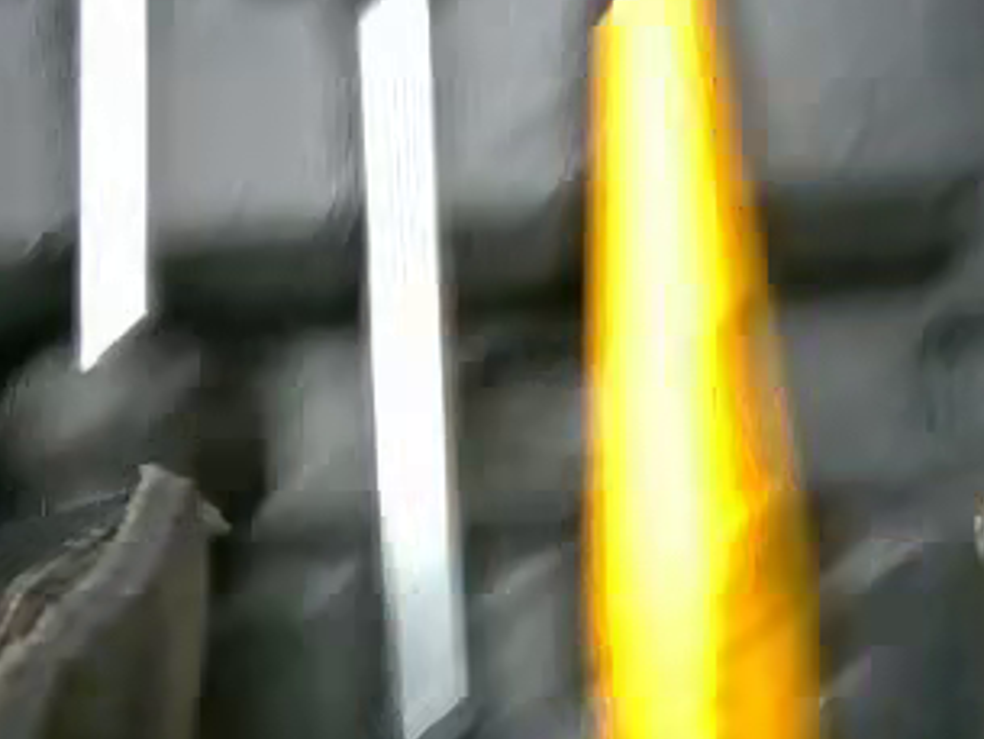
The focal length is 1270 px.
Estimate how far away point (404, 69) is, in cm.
11.9
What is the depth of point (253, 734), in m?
0.111
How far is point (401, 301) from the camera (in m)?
0.117
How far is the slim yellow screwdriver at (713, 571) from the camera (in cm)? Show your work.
Real span ≈ 2.0 cm
Endpoints: (586, 578), (814, 566)
Span in the image = √((814 - 586)² + (578 - 566)²) = 228 px
Distance = focal length · real span / span in the image = 1270 · 2.0 / 228 = 11.1 cm
